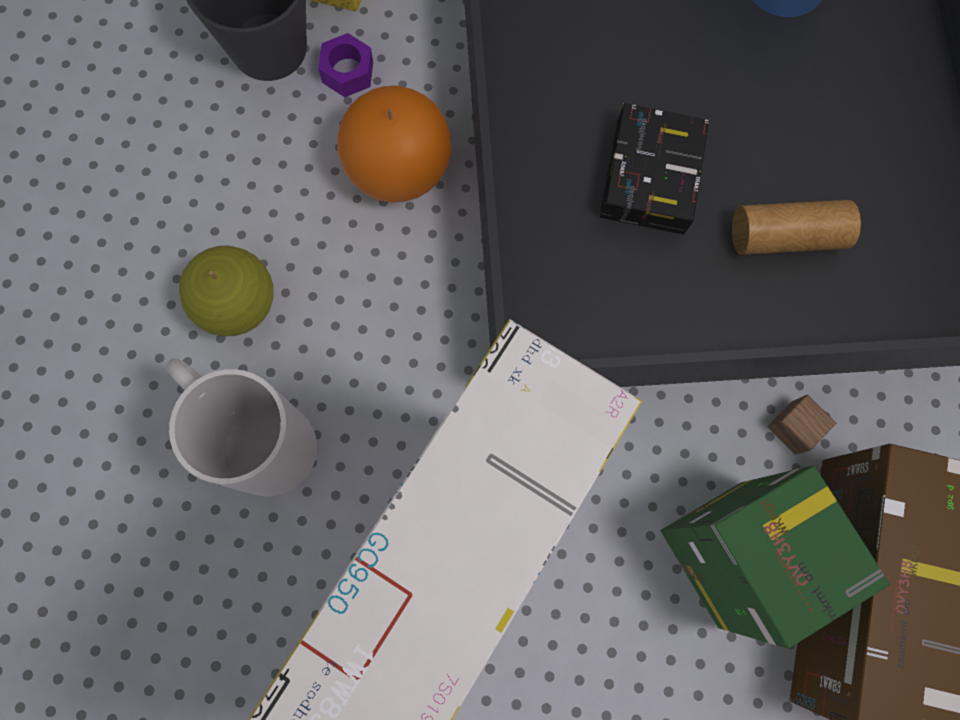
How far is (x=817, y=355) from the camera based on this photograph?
21.45 inches

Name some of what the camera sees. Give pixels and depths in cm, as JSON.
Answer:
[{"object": "mug", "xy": [239, 431], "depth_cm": 58.8}]

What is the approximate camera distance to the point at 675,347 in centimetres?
61.3

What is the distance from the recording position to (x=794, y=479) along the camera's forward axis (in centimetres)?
47.2

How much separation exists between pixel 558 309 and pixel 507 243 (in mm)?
64

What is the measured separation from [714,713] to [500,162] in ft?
1.399

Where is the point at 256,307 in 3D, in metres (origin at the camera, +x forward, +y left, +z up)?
(0.569, 0.154, 0.036)

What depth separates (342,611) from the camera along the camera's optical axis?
0.933ft

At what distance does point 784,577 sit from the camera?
1.506 ft

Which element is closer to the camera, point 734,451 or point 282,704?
point 282,704

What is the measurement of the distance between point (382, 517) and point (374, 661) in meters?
0.048

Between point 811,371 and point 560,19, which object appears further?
point 560,19

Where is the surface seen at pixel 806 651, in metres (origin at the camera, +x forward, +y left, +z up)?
(0.554, -0.219, -0.195)

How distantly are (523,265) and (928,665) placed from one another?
36.6 cm

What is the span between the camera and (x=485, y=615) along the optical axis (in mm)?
286

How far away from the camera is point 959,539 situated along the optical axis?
1.624ft

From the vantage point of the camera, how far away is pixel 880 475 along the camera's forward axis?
510mm

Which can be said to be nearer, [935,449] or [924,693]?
[924,693]
